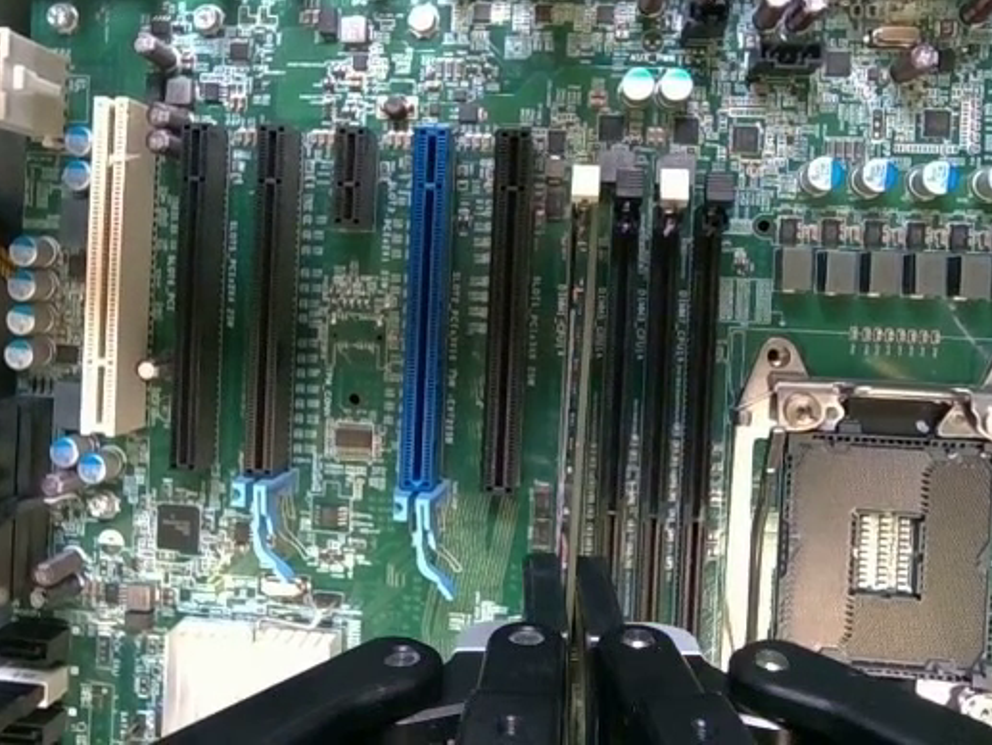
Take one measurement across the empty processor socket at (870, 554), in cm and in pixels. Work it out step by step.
Actual size ≈ 4.9 cm
Opposite edges: (781, 548), (987, 562)
Size in pixels = √((987 - 781)² + (562 - 548)²) = 206 px
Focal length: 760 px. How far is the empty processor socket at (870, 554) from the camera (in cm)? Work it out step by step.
Distance = focal length · actual size / size in pixels = 760 · 4.9 / 206 = 18.1 cm
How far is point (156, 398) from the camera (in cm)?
20.3
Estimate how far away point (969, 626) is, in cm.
18.3
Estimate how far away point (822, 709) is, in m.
0.086
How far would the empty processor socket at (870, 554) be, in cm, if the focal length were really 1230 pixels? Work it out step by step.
Distance = focal length · actual size / size in pixels = 1230 · 4.9 / 206 = 29.3 cm
